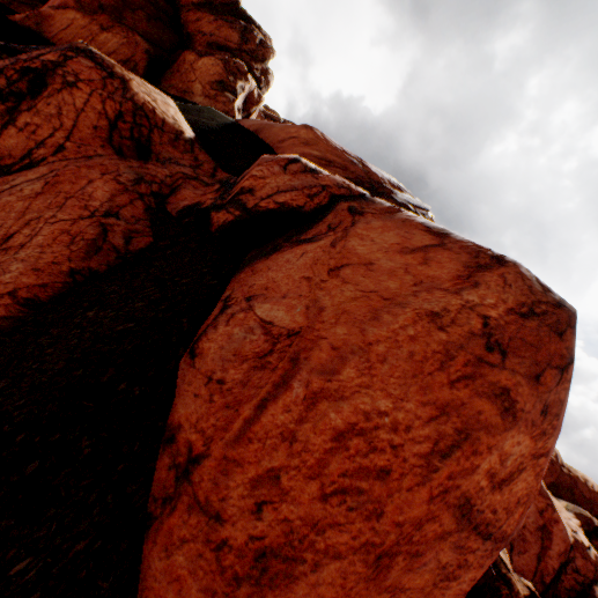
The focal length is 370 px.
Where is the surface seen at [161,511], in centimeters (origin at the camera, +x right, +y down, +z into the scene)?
(-121, 189, 330)

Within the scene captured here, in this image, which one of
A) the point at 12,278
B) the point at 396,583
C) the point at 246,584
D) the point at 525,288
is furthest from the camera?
the point at 12,278

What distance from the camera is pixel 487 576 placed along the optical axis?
3.90 metres

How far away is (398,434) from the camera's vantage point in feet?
9.75

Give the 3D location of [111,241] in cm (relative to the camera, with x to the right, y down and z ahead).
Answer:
(-247, -76, 509)

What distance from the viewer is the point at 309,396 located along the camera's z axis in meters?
3.16

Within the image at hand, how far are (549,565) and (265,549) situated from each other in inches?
1605

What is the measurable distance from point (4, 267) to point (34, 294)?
1.87ft

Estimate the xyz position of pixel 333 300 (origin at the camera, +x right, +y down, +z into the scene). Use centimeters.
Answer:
(37, 2, 379)

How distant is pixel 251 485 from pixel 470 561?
2.28m

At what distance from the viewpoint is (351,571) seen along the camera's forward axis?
2.74 metres

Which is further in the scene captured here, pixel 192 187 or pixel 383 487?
pixel 192 187

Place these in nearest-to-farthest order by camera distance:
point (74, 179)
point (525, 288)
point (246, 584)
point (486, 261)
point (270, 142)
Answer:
point (246, 584) < point (525, 288) < point (486, 261) < point (74, 179) < point (270, 142)

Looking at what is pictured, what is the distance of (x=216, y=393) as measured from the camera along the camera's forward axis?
142 inches

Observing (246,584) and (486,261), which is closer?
(246,584)

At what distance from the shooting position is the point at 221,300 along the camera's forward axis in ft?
15.6

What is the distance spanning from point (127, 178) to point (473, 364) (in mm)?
5711

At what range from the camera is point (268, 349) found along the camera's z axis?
3631 millimetres

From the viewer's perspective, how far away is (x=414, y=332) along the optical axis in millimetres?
3246

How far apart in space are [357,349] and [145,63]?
21.5m

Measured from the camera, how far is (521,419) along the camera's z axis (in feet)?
10.4

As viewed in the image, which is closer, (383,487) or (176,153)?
(383,487)

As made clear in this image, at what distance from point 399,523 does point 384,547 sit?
0.21 metres
